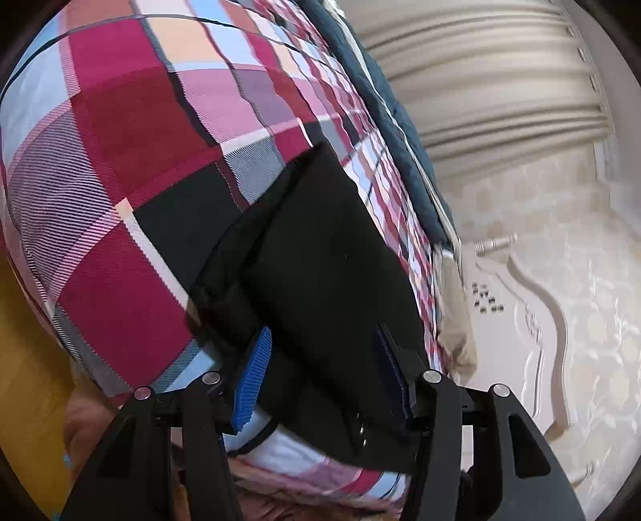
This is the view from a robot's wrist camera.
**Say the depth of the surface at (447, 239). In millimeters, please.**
1034 millimeters

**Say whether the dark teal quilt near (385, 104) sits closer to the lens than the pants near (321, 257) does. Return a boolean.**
false

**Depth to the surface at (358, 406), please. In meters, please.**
0.163 meters

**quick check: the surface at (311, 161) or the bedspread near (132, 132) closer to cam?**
the bedspread near (132, 132)

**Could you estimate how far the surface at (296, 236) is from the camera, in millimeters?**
144 millimeters

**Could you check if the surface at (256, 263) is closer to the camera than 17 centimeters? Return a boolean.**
true

